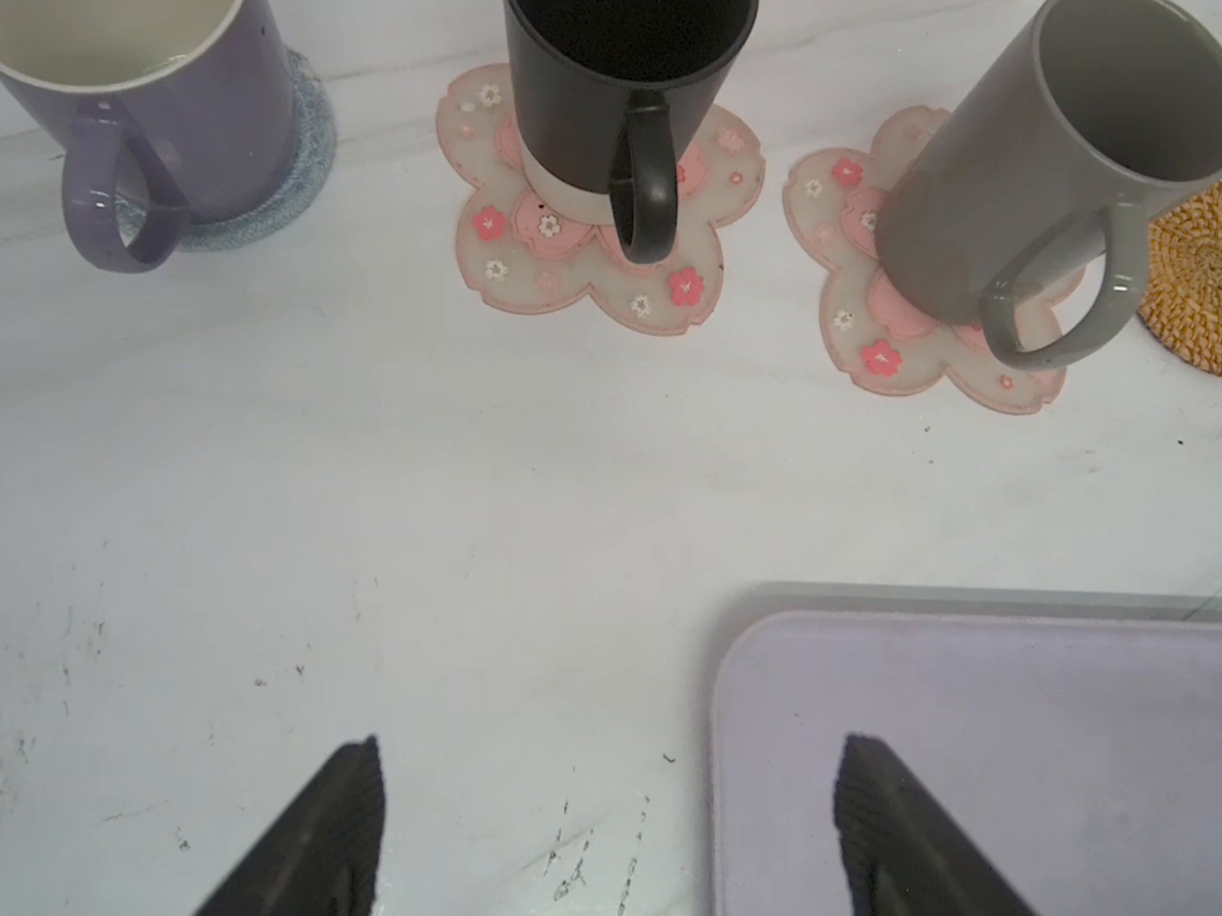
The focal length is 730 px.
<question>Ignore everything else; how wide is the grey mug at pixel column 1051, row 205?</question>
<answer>About 77 mm.</answer>
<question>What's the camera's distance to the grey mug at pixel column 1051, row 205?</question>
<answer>It's about 254 mm away.</answer>
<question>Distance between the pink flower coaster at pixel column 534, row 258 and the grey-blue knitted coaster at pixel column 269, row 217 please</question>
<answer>I'd say 111 mm.</answer>
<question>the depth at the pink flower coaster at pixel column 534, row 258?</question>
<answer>That's 317 mm.</answer>
